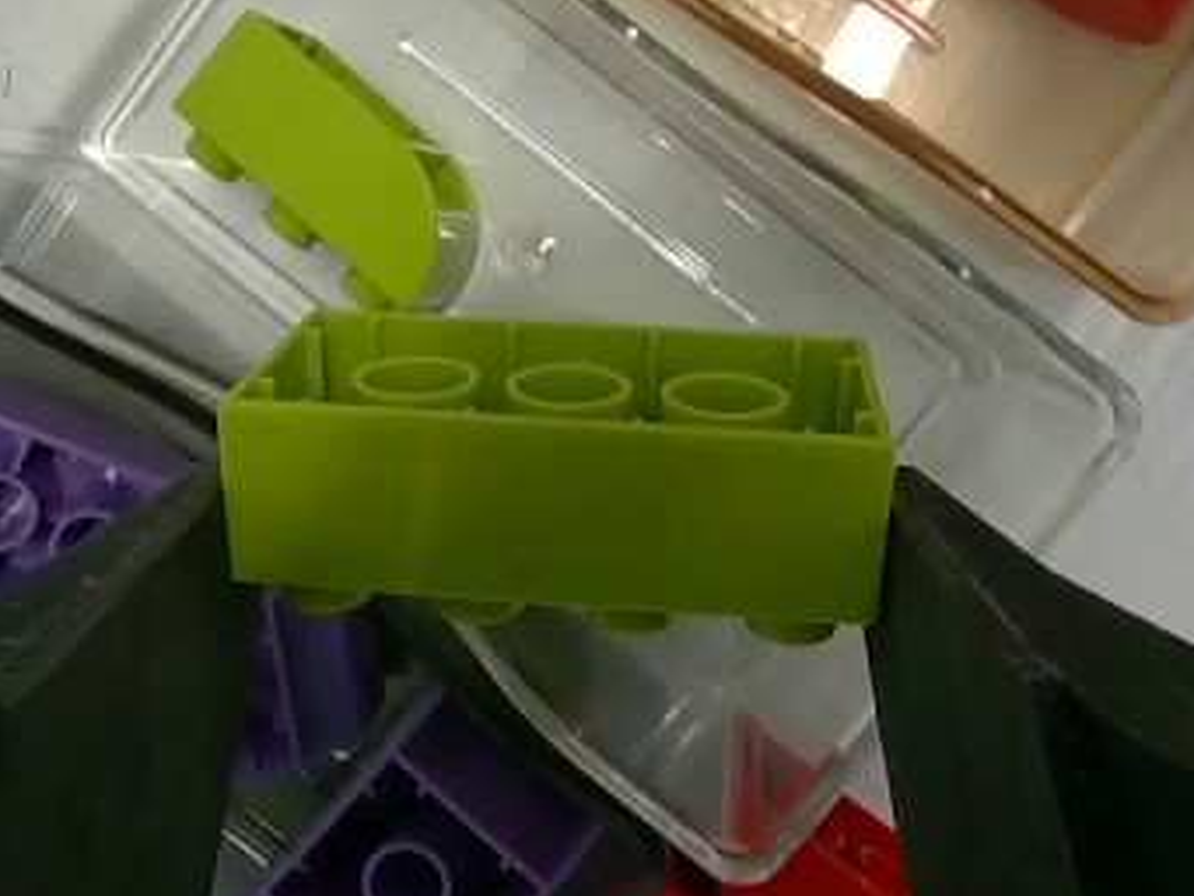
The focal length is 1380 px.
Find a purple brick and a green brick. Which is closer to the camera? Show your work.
Purple brick: at (442, 848), depth ≈ 19.8 cm
Green brick: at (646, 477), depth ≈ 13.1 cm
Depths: 13.1 < 19.8
Closer: green brick
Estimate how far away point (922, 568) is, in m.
0.112
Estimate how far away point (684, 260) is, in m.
0.231
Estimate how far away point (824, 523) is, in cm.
13.1
